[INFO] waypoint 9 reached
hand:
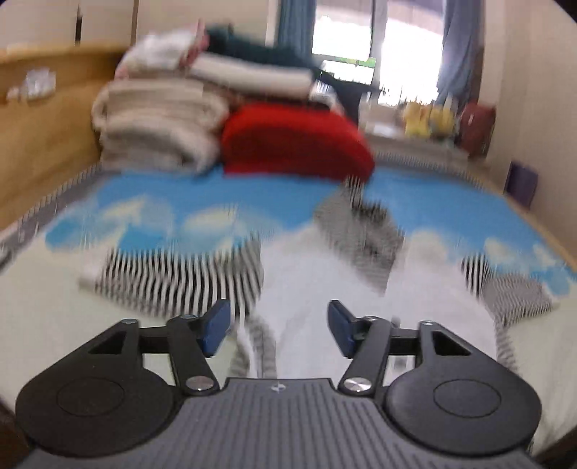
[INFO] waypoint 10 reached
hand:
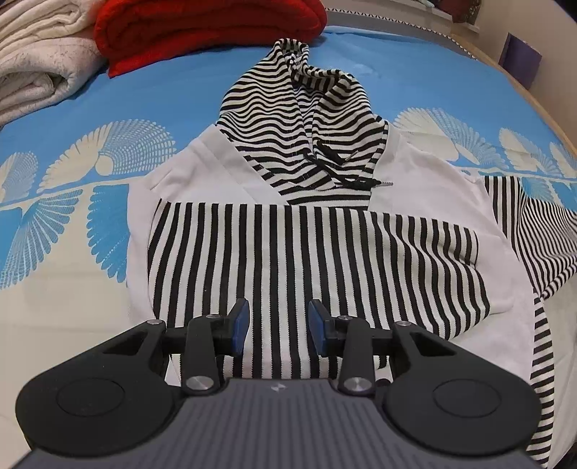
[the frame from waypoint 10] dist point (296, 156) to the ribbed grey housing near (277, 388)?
roughly 315 millimeters
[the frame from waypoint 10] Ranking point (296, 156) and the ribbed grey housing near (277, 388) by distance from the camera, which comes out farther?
Point (296, 156) sits farther back.
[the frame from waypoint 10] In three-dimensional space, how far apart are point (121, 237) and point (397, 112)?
~492 millimeters
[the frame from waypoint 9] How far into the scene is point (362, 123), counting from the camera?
Somewhere near 1343 millimeters.
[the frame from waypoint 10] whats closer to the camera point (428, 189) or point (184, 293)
It looks like point (184, 293) is nearer.
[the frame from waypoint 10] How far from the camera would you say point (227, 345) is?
I'd say 93 millimeters.
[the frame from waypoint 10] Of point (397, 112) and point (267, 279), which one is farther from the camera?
Point (397, 112) is farther.
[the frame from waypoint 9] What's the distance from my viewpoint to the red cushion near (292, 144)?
Approximately 901 millimeters.
